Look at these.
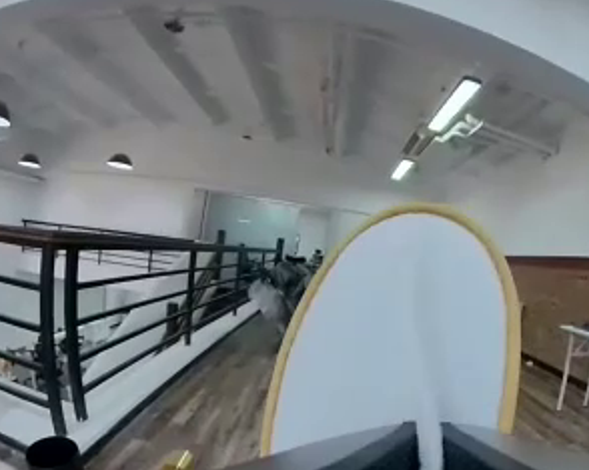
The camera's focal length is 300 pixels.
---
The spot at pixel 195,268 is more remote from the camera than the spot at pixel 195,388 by 0.70 meters.
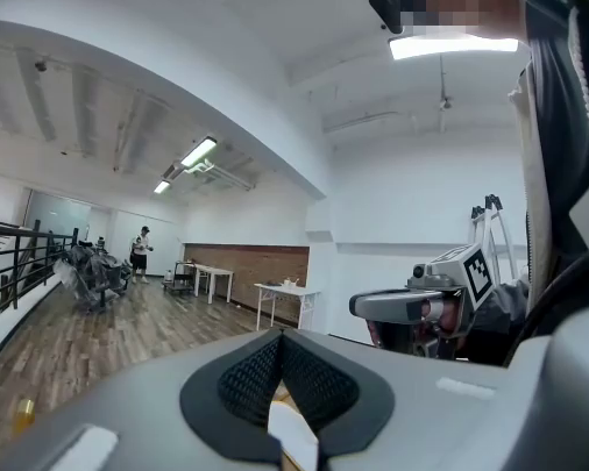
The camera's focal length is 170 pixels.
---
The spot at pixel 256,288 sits 3.50 meters from the camera.
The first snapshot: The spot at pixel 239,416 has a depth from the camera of 1.78 meters.
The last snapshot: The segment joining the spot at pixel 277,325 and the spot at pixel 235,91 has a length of 3.24 meters.
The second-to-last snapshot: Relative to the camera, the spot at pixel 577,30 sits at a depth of 0.99 meters.
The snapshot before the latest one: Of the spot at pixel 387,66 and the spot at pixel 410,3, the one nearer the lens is the spot at pixel 410,3.
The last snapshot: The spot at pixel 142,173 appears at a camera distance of 4.25 meters.
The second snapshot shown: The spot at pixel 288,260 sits 3.20 meters from the camera.
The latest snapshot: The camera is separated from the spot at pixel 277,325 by 2.81 meters.
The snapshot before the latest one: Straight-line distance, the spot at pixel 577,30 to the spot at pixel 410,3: 0.96 meters.
